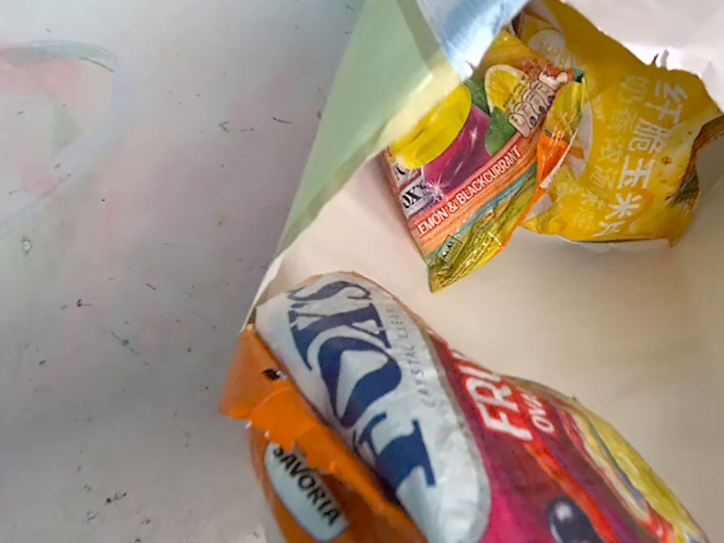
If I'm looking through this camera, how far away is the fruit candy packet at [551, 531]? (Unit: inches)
3.4 in
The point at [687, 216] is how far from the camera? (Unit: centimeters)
34.2 cm
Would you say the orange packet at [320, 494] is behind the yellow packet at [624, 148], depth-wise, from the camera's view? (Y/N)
N
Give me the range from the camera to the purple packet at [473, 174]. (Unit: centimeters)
29.8 cm
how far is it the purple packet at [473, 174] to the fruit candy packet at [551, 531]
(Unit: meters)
0.227 m
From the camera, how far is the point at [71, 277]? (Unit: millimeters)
302 mm
